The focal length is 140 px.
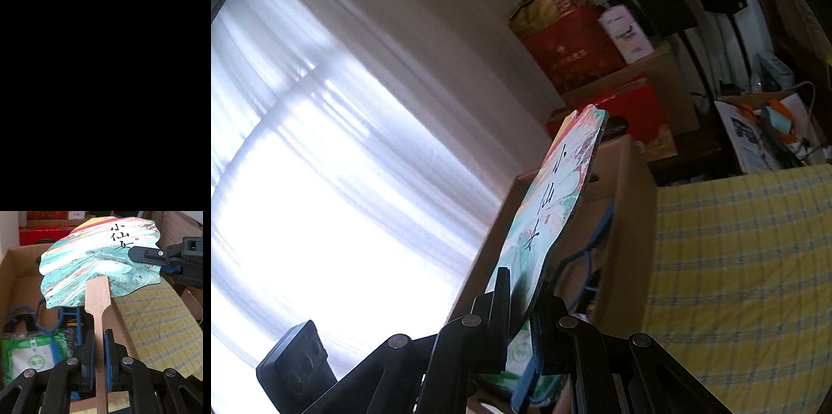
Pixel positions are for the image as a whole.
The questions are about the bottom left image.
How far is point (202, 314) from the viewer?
2.608 ft

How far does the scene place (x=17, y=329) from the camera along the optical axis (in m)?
0.270

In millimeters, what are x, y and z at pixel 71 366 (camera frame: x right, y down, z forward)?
(-17, 32, 76)

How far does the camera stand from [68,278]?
0.568ft

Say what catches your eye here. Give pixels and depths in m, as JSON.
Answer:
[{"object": "fan", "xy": [100, 261], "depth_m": 0.169}, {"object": "sofa", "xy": [175, 224], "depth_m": 0.832}]

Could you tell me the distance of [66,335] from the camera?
0.923 ft

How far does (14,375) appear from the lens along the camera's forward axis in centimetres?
19.3

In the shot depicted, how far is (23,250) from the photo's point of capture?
1.046 feet

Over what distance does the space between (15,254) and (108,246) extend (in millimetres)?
299

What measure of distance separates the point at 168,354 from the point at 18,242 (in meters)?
0.641

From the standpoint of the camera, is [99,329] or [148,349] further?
[148,349]

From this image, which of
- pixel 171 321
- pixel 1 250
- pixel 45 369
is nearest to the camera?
pixel 45 369

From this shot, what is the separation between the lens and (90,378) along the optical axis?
0.073 meters

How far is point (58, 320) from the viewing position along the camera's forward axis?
1.040 feet

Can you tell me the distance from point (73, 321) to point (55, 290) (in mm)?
151

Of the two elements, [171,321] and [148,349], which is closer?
[148,349]

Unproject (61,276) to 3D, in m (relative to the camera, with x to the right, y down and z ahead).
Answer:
(-0.053, -0.048, 0.178)

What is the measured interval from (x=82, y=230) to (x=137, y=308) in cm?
27.2
